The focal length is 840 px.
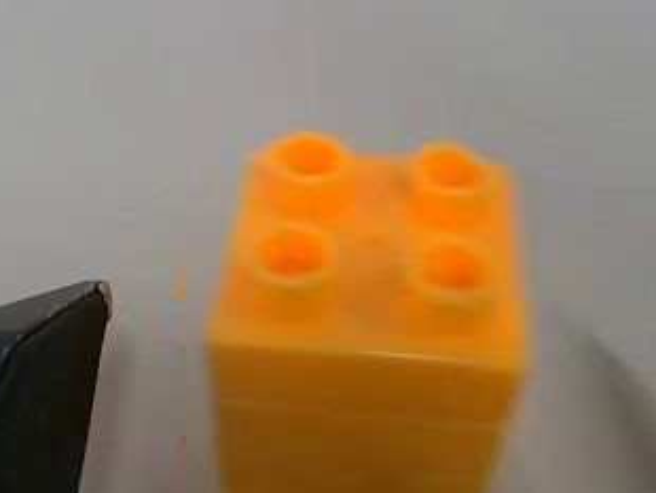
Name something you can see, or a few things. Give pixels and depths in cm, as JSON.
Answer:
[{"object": "cube", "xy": [369, 341], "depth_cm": 8.2}]

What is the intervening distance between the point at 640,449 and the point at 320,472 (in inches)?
1.86

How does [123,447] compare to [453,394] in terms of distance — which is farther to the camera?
[123,447]

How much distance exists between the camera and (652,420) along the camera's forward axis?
11.6cm

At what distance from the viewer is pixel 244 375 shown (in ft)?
0.274

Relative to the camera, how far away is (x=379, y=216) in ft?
0.312

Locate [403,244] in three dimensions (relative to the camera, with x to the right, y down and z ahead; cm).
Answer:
(0.8, 0.0, 9.2)

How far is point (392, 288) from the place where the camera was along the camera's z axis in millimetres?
87

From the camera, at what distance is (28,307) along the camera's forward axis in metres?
0.090

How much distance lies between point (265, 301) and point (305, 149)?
0.080 ft

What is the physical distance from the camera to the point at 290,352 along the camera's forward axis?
81mm

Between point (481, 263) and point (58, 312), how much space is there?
4.5 centimetres

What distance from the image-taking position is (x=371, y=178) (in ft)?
0.329

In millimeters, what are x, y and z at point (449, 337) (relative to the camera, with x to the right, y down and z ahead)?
(12, 9, 82)

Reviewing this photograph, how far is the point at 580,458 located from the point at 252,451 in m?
0.047

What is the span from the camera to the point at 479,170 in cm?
9.7
